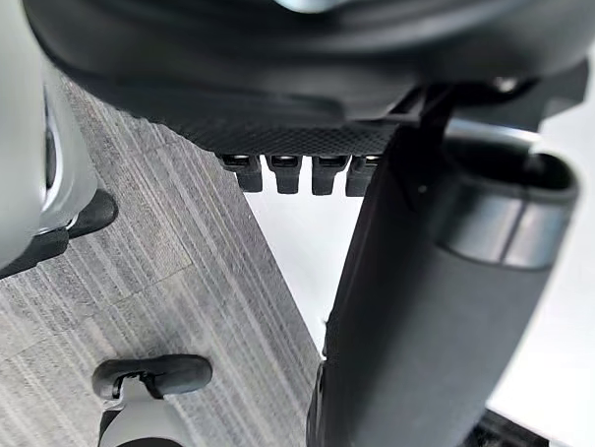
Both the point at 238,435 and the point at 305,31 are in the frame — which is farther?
the point at 238,435

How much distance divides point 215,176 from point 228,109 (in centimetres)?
54.3

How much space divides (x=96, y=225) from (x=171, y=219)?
0.11 m

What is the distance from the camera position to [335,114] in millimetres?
52

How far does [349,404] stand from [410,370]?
0.01 meters

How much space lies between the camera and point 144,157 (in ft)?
1.73

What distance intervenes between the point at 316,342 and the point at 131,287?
1.263 ft

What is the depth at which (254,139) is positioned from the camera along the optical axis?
8.2 centimetres

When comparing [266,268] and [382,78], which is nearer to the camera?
[382,78]

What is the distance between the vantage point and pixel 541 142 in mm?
139

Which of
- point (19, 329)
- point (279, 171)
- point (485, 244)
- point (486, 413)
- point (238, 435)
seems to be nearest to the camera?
point (485, 244)

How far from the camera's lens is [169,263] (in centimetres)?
53.8

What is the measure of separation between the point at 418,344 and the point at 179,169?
0.57 m

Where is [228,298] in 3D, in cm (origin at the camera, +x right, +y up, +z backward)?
(-13.6, -14.9, -57.5)

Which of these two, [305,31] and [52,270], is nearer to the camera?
[305,31]

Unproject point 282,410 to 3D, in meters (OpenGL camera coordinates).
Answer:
(-0.032, -0.404, -0.611)

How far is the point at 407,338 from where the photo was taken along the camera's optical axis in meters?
0.04

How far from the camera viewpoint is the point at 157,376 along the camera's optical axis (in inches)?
20.19

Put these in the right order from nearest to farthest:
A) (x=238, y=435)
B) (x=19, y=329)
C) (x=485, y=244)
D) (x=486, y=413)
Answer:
(x=485, y=244) < (x=486, y=413) < (x=19, y=329) < (x=238, y=435)

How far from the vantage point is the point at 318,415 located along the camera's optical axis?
0.211 feet

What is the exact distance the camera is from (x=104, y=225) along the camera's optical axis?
1.642 ft

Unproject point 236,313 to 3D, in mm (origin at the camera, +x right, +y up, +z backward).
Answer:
(-122, -181, -579)

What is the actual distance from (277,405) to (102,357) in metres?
0.35
